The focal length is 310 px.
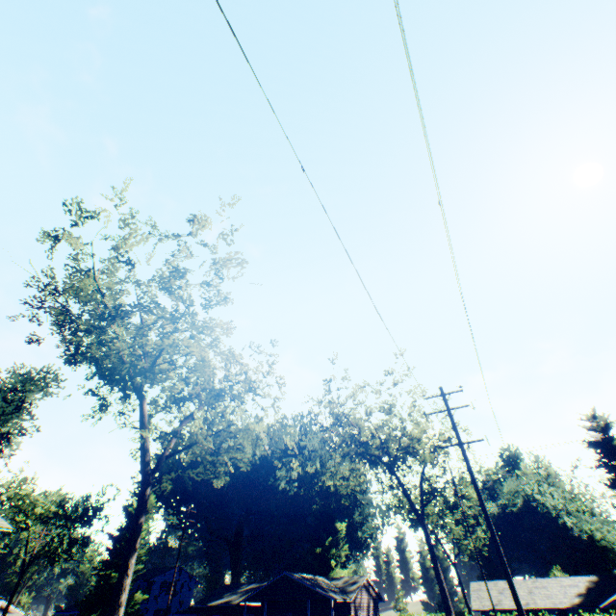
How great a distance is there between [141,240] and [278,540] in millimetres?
61200

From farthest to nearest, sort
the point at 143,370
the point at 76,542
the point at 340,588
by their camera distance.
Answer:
the point at 76,542 → the point at 340,588 → the point at 143,370

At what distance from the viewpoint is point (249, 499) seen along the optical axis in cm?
5972

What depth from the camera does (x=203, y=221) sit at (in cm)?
1484

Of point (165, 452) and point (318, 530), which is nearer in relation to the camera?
point (165, 452)

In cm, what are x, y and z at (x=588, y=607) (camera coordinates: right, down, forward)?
(2462, 2631, 2703)

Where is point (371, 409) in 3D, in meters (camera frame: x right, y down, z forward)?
(8.67, 13.96, 42.34)

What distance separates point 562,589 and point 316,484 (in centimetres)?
3448

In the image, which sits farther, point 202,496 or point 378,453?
point 202,496

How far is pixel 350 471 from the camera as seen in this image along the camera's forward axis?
56781 mm

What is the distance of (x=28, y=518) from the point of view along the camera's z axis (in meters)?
48.2

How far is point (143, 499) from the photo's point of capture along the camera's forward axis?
14789mm

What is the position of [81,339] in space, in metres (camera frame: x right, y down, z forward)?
(-11.40, 1.57, 15.48)

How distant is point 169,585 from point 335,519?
1235 inches

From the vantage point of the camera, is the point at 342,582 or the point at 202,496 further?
the point at 202,496

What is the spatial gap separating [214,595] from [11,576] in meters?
77.3

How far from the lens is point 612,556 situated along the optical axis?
154ft

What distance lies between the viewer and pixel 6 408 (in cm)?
3572

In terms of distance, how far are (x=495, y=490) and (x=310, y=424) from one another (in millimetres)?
48408

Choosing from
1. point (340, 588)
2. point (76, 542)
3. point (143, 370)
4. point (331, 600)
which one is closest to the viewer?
point (143, 370)

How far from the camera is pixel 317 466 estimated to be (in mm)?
62781

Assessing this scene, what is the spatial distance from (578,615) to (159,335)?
43.1m

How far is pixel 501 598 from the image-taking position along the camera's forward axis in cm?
3088
